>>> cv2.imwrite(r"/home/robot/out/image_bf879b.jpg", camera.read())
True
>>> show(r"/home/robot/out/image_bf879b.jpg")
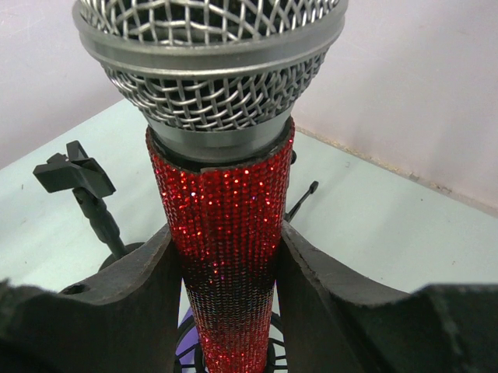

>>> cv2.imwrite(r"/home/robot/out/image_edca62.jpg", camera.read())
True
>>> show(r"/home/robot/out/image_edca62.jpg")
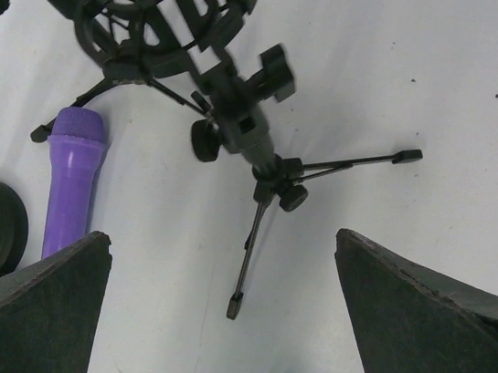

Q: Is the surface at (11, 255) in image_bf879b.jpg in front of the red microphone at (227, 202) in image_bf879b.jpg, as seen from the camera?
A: No.
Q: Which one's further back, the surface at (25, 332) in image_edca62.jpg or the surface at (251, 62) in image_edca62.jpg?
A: The surface at (251, 62) in image_edca62.jpg.
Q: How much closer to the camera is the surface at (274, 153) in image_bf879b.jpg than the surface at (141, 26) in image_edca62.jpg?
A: 8.8 cm.
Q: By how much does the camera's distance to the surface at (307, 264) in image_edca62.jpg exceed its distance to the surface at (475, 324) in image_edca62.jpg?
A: 25.4 cm.
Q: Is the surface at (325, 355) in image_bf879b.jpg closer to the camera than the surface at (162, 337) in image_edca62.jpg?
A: Yes.
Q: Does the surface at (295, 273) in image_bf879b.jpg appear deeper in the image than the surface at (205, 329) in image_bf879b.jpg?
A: No.
